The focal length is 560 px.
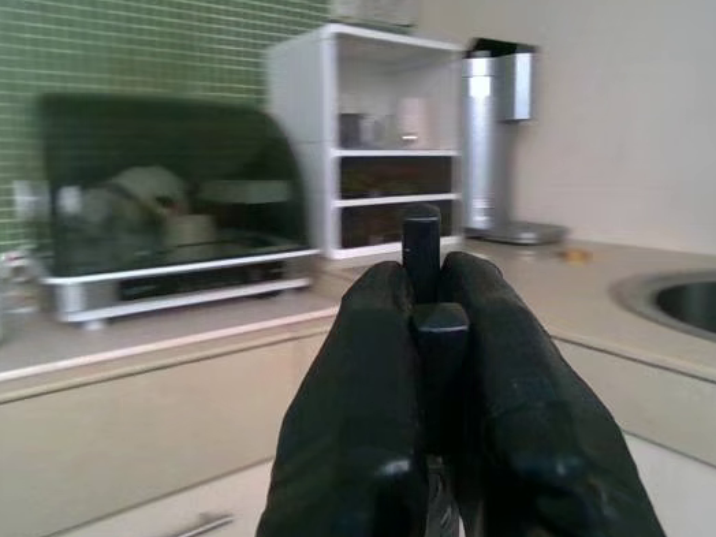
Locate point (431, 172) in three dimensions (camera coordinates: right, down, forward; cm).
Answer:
(13.6, -18.1, 102.9)

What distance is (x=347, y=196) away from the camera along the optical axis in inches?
36.91

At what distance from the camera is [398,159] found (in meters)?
0.984

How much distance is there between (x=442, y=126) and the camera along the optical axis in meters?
1.067

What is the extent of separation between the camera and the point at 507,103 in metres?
1.068

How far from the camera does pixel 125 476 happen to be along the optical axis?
2.094ft

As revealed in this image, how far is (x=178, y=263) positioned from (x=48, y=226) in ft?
0.553

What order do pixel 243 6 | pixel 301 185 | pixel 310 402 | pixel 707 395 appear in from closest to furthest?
pixel 310 402, pixel 707 395, pixel 301 185, pixel 243 6

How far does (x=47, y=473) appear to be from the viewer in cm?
59.8

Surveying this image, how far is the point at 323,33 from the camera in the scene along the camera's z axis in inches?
34.21

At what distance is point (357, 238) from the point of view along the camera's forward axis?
3.142ft

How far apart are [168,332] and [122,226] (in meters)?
0.176

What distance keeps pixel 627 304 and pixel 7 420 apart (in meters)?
0.678

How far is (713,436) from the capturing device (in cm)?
44.0

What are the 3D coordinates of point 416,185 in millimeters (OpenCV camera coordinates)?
(106, -155, 1014)

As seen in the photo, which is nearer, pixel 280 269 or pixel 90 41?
pixel 280 269

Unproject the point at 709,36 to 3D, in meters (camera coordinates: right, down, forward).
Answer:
(0.567, -0.374, 0.853)

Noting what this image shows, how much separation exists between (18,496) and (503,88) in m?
0.992

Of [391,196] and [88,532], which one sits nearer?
[88,532]

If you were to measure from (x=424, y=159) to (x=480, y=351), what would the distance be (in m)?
0.979

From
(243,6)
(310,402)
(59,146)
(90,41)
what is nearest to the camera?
(310,402)

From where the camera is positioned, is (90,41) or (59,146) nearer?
(59,146)

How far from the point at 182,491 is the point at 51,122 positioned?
519 millimetres
